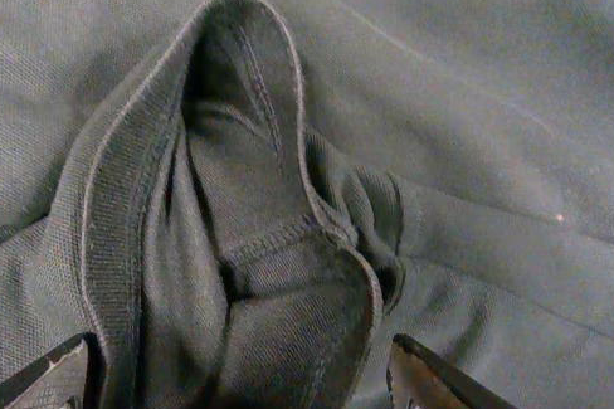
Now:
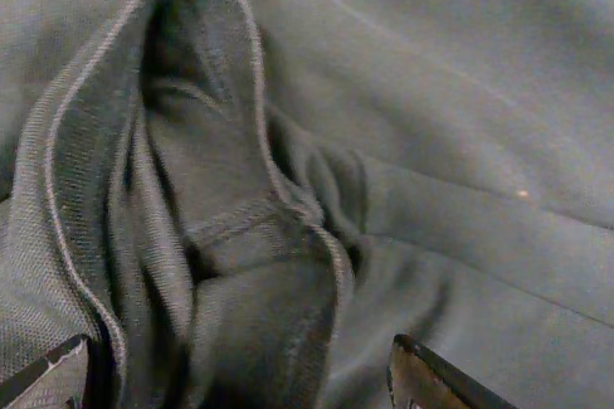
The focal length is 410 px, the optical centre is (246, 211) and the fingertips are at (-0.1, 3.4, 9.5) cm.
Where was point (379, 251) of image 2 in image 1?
[413, 273]
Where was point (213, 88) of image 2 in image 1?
[253, 111]
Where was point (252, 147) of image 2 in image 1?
[291, 170]
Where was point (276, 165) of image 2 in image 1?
[313, 188]
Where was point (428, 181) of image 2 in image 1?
[463, 205]
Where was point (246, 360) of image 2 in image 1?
[273, 380]
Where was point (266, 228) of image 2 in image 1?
[301, 248]
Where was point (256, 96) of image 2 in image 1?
[297, 121]
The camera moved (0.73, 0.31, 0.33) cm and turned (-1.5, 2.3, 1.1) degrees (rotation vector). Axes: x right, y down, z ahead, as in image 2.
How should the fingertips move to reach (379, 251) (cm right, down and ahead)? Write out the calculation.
Same point in image 1: (413, 273)
Lens distortion: small
With the camera's turn undone = (413, 273) rotated by (1.5, -2.3, -1.1) degrees = (395, 258)
Disparity in x = 395 − 379 = 16 px
Pixels from centre = 395 − 246 = 149 px
Depth = (focal length × move right − pixels from centre × move ahead) / disparity = (410 × 0.73 − 149 × 0.33) / 16 = (299.3 − 49.17) / 16 = 250.13 / 16 = 15.6 cm
Right of the camera = (x − centre x) × depth / focal length = (379 − 246) × 15.6 / 410 = 5.1 cm
Down from the camera = (y − centre y) × depth / focal length = (251 − 211) × 15.6 / 410 = 1.5 cm
From the fingertips = (right, down, depth) − fingertips = (5.1, 1.5, 15.6) − (-0.1, 3.4, 9.5) = (5.2, -1.9, 6.1) cm
Would closing now pinch that exact spot? no
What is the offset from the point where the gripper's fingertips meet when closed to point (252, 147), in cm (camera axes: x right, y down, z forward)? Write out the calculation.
Same point in image 1: (291, 170)
Lens distortion: small
With the camera's turn undone = (291, 170) rotated by (1.5, -2.3, -1.1) degrees = (274, 159)
Disparity in x = 274 − 252 = 22 px
Pixels from centre = 274 − 246 = 28 px
Depth = (focal length × move right − pixels from centre × move ahead) / disparity = (410 × 0.73 − 28 × 0.33) / 22 = (299.3 − 9.24) / 22 = 290.06 / 22 = 13.2 cm
Right of the camera = (x − centre x) × depth / focal length = (252 − 246) × 13.2 / 410 = 0.2 cm
Down from the camera = (y − centre y) × depth / focal length = (147 − 211) × 13.2 / 410 = -2.1 cm
From the fingertips = (right, down, depth) − fingertips = (0.2, -2.1, 13.2) − (-0.1, 3.4, 9.5) = (0.3, -5.5, 3.7) cm
Would closing now pinch that exact spot? no
